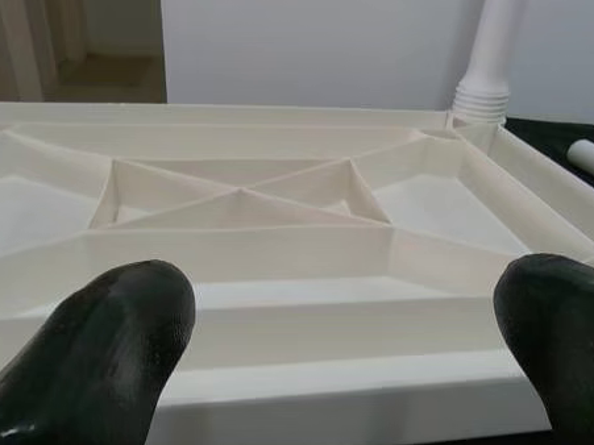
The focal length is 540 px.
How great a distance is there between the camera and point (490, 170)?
0.36 meters

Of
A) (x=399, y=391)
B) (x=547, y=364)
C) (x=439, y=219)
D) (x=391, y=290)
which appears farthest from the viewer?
(x=439, y=219)

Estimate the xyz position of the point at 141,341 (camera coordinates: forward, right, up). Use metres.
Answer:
(0.076, -0.022, -0.017)

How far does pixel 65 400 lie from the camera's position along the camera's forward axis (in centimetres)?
6.0

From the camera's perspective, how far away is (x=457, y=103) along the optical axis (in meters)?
0.49

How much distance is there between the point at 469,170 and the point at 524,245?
3.83 inches

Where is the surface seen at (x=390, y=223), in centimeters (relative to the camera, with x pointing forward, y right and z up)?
(27.7, 4.8, -0.1)

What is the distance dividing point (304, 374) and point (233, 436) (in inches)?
1.19

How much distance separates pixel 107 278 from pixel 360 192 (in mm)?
246

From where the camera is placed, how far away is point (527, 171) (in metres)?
0.38

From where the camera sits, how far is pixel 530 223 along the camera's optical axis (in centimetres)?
30.2

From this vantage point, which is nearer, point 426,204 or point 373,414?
point 373,414

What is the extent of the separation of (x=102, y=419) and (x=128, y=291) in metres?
0.02

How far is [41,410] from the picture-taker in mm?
58

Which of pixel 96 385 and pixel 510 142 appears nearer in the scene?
pixel 96 385

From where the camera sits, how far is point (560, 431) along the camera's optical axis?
81mm

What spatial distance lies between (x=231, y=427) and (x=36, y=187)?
8.96 inches

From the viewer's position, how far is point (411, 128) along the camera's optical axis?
430 millimetres

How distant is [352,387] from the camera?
0.17 meters

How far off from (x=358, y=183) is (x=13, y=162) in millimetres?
212

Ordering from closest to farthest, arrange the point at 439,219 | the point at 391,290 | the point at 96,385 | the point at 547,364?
the point at 96,385
the point at 547,364
the point at 391,290
the point at 439,219

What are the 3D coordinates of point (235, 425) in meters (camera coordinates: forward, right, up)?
(0.169, -0.020, -0.065)
